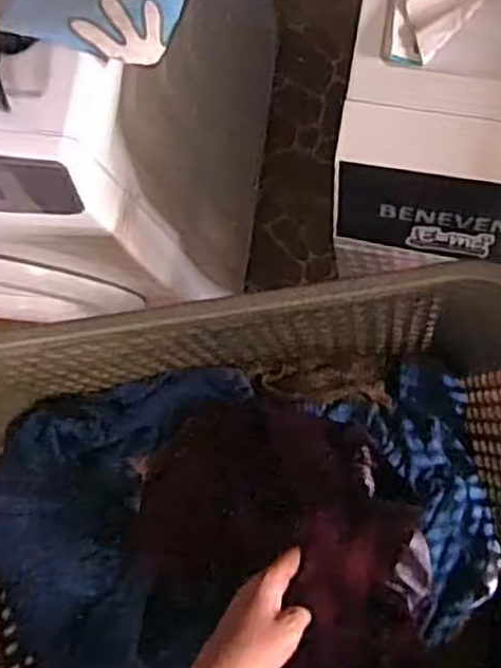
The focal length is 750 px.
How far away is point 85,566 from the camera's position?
0.774 meters

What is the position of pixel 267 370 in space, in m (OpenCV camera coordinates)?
(0.022, 0.036, 0.803)

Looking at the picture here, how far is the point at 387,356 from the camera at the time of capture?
0.812 meters

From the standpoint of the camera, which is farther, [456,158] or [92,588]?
[92,588]

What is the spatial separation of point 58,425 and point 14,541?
11.4cm

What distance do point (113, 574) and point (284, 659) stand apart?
0.877 ft

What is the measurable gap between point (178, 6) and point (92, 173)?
144 mm

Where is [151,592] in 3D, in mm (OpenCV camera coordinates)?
(-88, 241, 758)

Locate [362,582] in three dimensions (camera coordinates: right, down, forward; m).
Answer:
(0.093, 0.198, 0.619)

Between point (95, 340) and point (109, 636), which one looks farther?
point (109, 636)

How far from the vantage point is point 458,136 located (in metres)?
0.514

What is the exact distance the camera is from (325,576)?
0.608 m

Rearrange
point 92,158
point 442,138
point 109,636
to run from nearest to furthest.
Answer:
point 442,138 < point 92,158 < point 109,636

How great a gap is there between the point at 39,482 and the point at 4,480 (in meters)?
0.032

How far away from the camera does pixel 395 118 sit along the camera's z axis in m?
0.521

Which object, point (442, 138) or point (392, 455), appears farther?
point (392, 455)

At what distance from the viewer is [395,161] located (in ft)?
1.732

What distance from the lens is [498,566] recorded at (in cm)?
74.9

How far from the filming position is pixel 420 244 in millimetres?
603

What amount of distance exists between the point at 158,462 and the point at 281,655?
0.288 m

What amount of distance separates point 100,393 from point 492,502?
42.4 centimetres

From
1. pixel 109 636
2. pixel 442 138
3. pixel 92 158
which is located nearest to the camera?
pixel 442 138

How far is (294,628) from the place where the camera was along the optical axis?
1.825ft
